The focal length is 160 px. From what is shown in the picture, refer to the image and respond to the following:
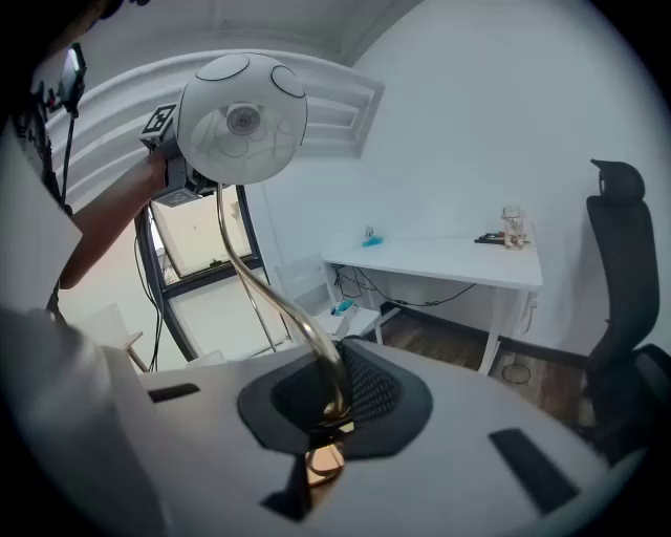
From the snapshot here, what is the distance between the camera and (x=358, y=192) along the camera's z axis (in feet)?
4.299

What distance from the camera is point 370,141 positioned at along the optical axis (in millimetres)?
1121

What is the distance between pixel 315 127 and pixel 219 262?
1467mm

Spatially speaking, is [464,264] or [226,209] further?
[226,209]

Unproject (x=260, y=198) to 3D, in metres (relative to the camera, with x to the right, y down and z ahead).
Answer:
(-0.508, -0.441, 0.938)

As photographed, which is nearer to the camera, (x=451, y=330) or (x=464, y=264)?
(x=464, y=264)

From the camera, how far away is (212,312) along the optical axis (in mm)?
1232

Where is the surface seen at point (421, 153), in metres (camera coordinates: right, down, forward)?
(0.553, -0.736, 0.840)

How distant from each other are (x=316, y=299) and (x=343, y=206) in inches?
30.58

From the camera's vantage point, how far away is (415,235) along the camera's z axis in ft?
3.626

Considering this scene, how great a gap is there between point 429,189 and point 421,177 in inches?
3.78

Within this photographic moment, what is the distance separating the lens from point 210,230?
1.214 m

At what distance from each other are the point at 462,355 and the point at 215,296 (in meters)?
2.041

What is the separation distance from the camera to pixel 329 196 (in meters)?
1.191

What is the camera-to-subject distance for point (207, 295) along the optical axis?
1.204m

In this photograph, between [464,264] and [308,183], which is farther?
[308,183]

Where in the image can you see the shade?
(242, 116)

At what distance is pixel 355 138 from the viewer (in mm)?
1233
